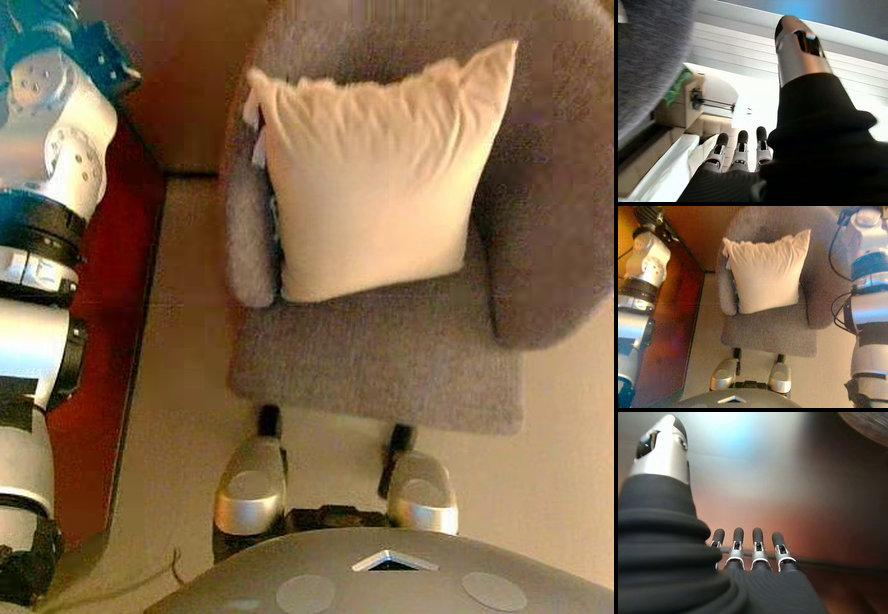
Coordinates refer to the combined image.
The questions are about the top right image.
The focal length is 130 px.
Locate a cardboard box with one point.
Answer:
(681, 105)

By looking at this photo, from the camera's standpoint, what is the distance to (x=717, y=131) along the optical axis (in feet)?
5.050
